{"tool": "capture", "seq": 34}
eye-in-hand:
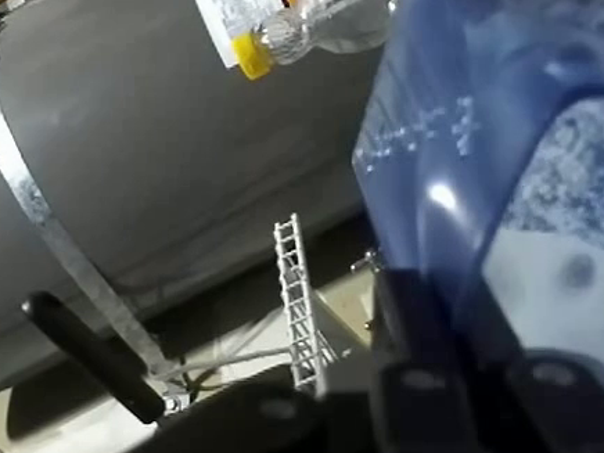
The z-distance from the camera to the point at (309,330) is 79.7 centimetres.
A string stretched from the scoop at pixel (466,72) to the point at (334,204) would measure 118.2 centimetres.
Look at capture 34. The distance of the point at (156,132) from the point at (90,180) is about 10.4 centimetres.
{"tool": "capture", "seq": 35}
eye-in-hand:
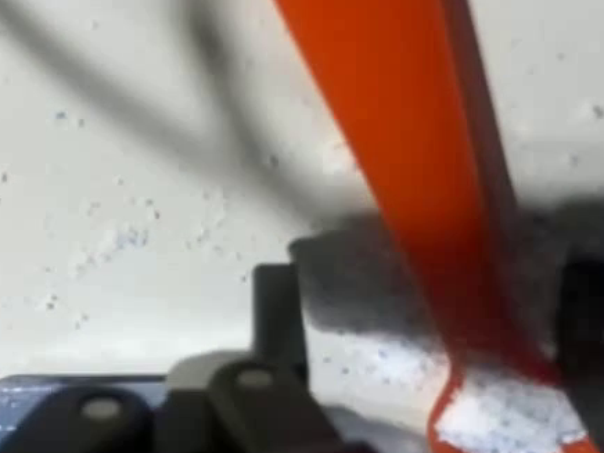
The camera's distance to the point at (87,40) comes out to 15.0 centimetres.
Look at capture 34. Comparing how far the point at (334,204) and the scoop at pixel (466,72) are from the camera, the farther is the point at (334,204).
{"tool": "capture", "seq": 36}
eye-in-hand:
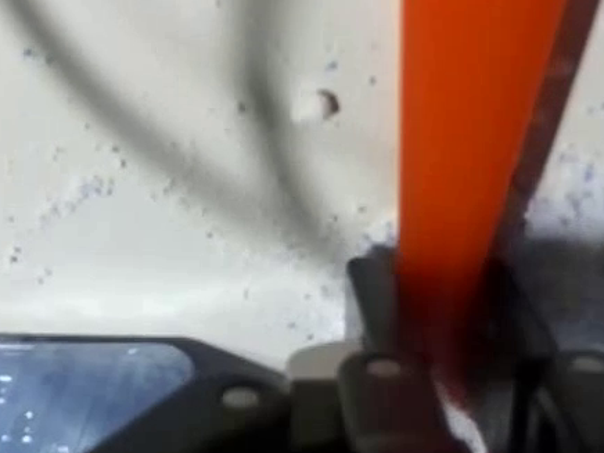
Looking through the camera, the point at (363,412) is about 12.0 centimetres away.
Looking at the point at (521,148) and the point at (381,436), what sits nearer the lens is the point at (381,436).
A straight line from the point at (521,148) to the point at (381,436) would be 6.6 centimetres long.
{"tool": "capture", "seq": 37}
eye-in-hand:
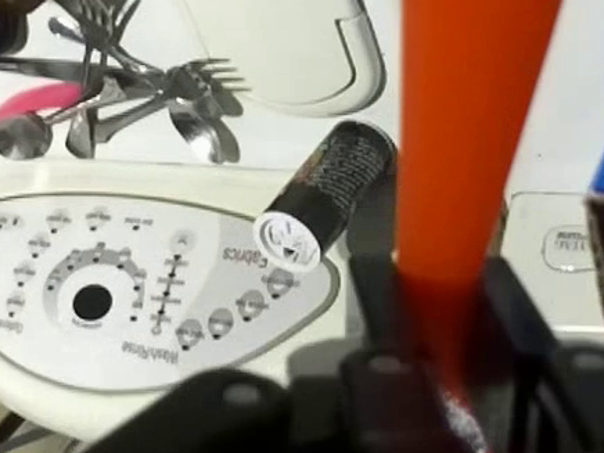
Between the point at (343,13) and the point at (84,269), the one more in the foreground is the point at (343,13).
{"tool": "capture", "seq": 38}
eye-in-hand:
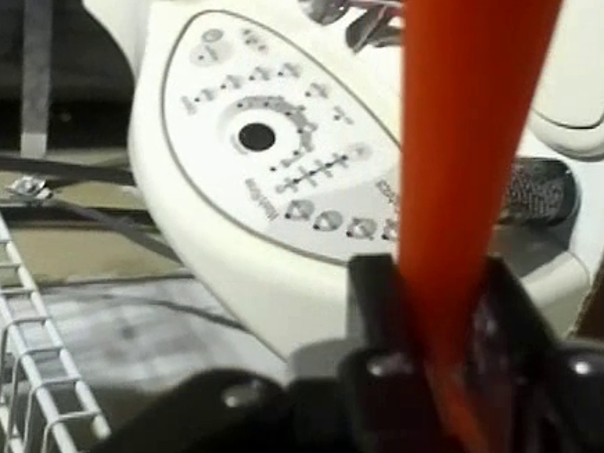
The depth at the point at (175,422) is 11.6 centimetres.
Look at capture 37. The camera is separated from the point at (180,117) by 64.6 centimetres.
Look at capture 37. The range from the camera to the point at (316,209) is 54.4 centimetres.
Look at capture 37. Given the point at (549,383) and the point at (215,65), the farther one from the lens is the point at (215,65).
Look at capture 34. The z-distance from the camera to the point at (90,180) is 125.5 centimetres.
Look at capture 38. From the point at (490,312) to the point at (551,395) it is 2.7 centimetres.
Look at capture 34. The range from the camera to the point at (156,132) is 123.6 centimetres.
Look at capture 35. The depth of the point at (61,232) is 17.8 centimetres.
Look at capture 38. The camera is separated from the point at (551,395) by 12.7 centimetres.
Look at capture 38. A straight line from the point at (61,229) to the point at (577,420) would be 111.2 centimetres long.
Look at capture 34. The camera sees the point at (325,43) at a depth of 78.0 centimetres.
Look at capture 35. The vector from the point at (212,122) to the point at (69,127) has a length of 2.4 centimetres.
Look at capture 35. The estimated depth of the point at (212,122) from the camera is 15.8 centimetres.
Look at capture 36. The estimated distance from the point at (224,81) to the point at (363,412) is 6.1 centimetres.
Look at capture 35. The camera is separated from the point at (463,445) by 20.2 centimetres.
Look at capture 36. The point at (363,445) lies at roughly 10.8 centimetres from the camera.
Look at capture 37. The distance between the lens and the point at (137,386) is 64.9 centimetres.
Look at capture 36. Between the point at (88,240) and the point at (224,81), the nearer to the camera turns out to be the point at (224,81).
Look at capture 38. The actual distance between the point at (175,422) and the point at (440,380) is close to 6.5 centimetres.
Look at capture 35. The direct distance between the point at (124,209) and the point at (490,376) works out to 7.3 centimetres.
